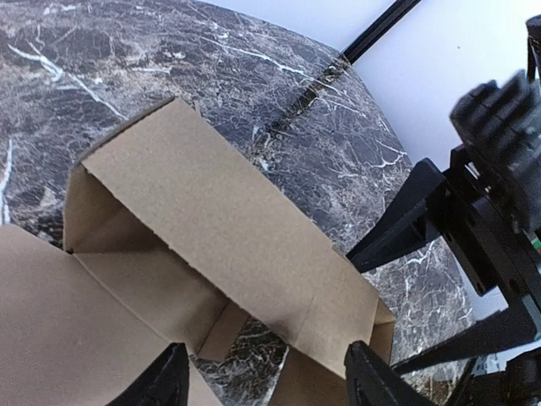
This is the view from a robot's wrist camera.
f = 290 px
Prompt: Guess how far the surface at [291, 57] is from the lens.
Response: 44.4cm

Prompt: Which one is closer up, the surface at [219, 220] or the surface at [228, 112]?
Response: the surface at [219, 220]

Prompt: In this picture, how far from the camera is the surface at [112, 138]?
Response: 9.5cm

